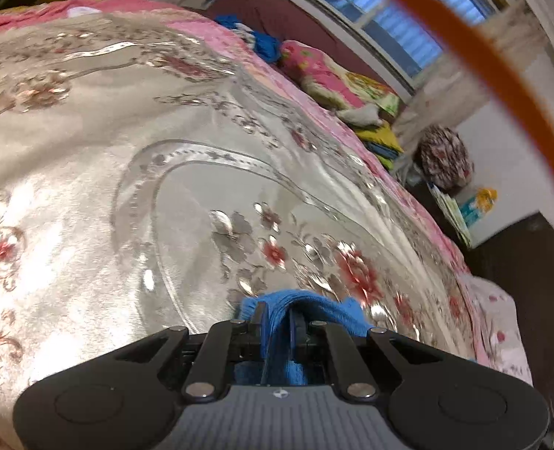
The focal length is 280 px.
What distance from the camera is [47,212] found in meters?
0.129

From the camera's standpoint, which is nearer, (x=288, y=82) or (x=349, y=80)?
(x=288, y=82)

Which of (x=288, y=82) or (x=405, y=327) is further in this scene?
(x=288, y=82)

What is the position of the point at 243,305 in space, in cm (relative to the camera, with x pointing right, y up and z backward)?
(-2.5, -5.9, -19.5)

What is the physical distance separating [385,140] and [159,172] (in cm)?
164.0

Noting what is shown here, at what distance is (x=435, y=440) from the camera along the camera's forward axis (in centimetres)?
3.4

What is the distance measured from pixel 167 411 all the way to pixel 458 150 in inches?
79.68

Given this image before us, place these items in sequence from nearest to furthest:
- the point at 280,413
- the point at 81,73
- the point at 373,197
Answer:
the point at 280,413, the point at 81,73, the point at 373,197

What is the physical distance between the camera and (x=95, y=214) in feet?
0.505

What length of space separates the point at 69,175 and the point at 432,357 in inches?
9.04

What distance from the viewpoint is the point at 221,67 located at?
0.515 metres

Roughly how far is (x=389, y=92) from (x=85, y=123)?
1.776 metres

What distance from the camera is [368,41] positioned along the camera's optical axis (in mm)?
1640

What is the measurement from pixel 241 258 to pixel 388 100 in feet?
5.535

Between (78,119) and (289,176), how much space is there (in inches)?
11.35

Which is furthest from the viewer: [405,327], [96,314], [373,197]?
[373,197]

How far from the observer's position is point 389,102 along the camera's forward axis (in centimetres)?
150.7

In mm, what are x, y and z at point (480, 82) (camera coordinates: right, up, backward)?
(1551, 1142, -1460)

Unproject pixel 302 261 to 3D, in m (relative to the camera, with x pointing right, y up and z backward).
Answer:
(0.028, -0.039, -0.296)

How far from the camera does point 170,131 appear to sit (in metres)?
0.254

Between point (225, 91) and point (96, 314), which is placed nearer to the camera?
point (96, 314)

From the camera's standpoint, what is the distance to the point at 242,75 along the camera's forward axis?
0.559m

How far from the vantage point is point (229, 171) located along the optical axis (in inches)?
11.43
